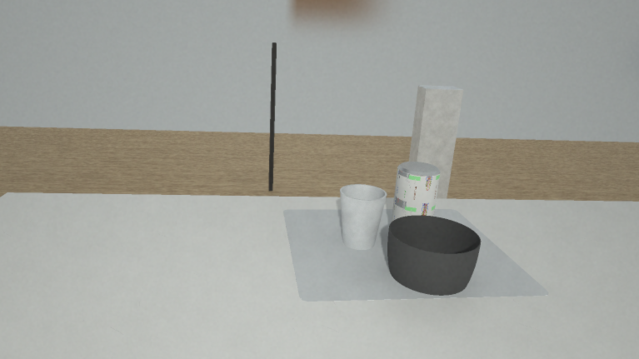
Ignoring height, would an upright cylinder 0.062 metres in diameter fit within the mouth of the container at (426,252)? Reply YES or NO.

YES.

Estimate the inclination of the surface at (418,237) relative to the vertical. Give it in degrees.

6

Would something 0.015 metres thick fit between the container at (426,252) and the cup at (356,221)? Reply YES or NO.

YES.

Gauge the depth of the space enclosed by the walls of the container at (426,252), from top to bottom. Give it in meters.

0.058

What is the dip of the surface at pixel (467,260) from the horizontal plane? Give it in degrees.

88

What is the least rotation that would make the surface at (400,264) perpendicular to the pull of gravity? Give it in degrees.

84

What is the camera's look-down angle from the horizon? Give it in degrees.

19

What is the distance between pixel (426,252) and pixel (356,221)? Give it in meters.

0.137

